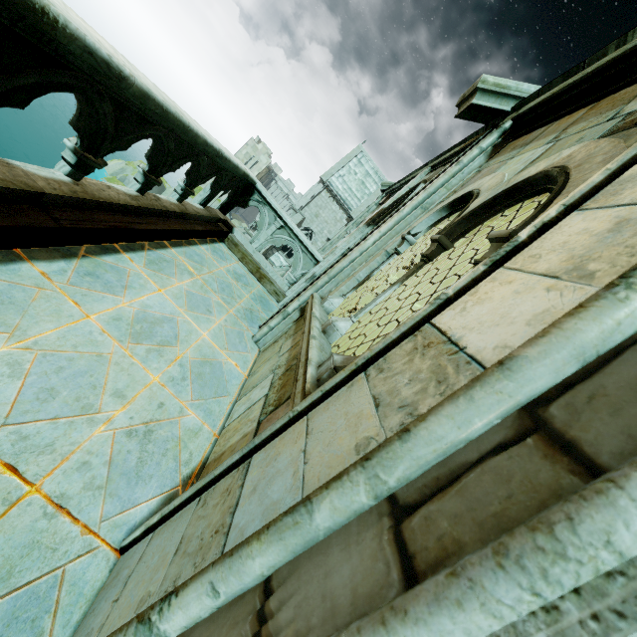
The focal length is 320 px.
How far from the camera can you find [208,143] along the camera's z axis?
339cm

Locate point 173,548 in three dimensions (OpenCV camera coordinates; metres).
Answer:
(-0.51, 0.80, 1.11)

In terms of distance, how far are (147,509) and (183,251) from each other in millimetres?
3410

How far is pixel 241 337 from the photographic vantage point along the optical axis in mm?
3955

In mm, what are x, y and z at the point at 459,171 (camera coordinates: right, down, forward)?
(1624, -1693, 3672)

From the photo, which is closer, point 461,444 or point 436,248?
point 461,444

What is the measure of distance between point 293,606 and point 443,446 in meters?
0.45

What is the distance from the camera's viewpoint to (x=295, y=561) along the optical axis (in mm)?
737

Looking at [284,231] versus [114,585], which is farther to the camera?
[284,231]

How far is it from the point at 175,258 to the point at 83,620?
347cm

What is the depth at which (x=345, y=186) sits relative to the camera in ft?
110

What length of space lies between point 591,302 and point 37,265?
283 cm

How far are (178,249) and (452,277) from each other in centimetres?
342

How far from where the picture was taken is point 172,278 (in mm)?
3535

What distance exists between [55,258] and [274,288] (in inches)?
170

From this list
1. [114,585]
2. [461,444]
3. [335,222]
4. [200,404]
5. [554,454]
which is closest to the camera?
[554,454]

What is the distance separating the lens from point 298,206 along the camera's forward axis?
33.7m

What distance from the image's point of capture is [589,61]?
2.68m

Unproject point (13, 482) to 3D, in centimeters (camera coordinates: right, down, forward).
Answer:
(-122, 65, 127)

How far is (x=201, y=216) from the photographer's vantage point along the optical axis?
16.6 ft

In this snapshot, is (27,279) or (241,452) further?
(27,279)

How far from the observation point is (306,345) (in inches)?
85.0

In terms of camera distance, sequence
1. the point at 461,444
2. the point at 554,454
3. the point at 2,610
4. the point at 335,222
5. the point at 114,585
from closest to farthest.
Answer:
the point at 554,454
the point at 461,444
the point at 2,610
the point at 114,585
the point at 335,222
